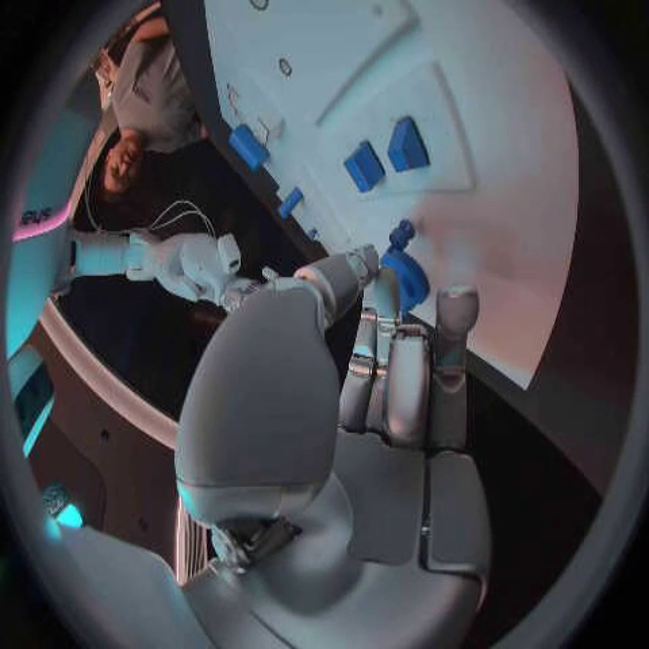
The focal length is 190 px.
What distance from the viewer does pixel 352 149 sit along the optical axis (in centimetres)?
11.2

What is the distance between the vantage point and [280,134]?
6.67 inches

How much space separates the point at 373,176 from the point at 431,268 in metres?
0.082

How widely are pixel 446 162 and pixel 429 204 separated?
34 mm

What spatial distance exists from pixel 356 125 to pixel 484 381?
0.310 metres

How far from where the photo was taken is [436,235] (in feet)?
0.367

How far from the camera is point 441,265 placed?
0.423ft

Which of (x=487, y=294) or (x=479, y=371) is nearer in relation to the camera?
(x=487, y=294)

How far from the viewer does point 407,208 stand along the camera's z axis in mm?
117

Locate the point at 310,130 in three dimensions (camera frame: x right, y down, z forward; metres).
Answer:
(-0.014, -0.139, 0.130)

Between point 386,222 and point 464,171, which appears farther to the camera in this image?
point 386,222

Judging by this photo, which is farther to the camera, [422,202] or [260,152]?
[260,152]

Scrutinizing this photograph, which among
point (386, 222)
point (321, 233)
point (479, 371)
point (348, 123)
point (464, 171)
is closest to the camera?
point (464, 171)

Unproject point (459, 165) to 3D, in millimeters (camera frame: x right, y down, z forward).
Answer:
(62, -60, 60)

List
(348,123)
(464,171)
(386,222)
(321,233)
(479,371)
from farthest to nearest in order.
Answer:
(321,233) → (479,371) → (386,222) → (348,123) → (464,171)

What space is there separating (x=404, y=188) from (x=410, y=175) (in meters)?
0.011

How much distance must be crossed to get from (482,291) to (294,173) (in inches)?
9.79

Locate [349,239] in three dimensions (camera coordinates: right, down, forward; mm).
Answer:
(33, -95, 247)

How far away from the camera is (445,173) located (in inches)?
2.72

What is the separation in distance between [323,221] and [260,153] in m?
0.132

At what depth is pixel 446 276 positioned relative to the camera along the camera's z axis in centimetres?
13.1

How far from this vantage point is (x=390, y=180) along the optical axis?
4.11 inches

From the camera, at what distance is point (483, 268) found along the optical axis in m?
0.092
